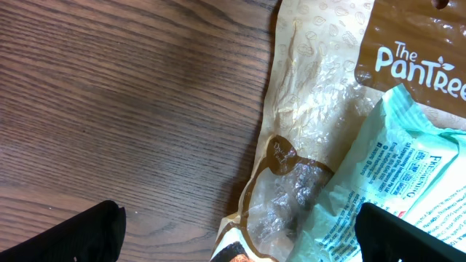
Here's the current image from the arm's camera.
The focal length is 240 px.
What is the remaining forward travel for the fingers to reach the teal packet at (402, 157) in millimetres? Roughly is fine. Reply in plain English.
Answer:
Looks like 7 mm.
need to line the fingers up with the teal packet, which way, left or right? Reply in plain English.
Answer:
Right!
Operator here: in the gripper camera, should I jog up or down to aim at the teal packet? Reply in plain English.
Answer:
Up, as the camera sees it.
